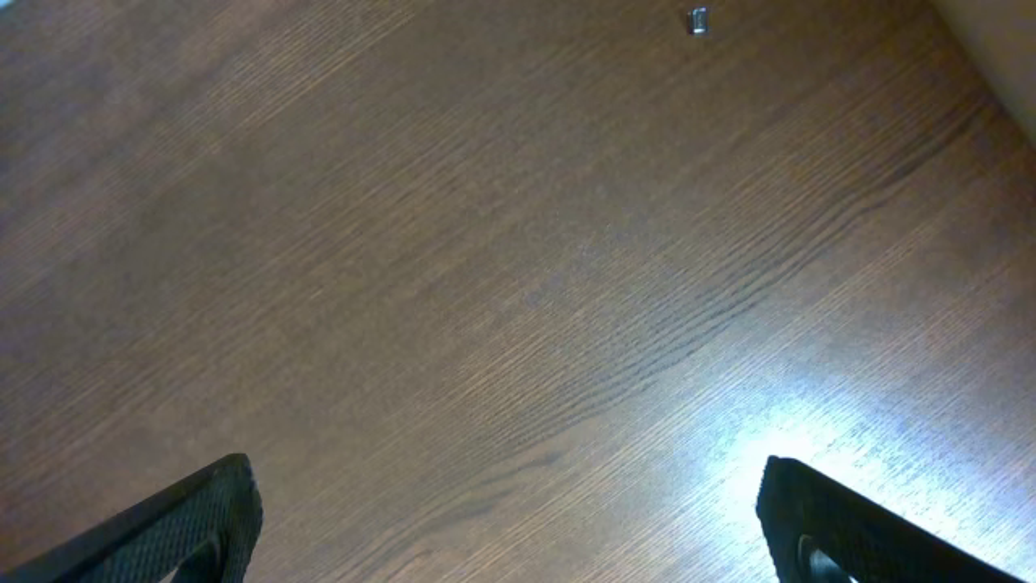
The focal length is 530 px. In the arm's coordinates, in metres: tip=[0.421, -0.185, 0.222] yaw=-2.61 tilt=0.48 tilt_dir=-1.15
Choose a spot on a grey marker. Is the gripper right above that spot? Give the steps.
Grey marker: at (692, 26)
Where the gripper would land: (494, 364)
Gap right in the image ~ 0.123 m
Gap up in the image ~ 0.214 m
Image right, in the arm's axes = (cos(yaw), sin(yaw)) = (cos(-2.61), sin(-2.61)) = (-0.862, -0.507)
Image up, in the arm's axes = (-sin(yaw), cos(yaw)) = (0.507, -0.862)
Move = gap right * image right + gap up * image up = 0.123 * (-0.862, -0.507) + 0.214 * (0.507, -0.862) = (0.002, -0.247) m
Target = tip + move = (0.421, -0.185) + (0.002, -0.247) = (0.423, -0.432) m
Length of the move = sqrt(0.002**2 + (-0.247)**2) = 0.247 m
Lined up (within 0.02 m)? 0.247 >= 0.02, so no
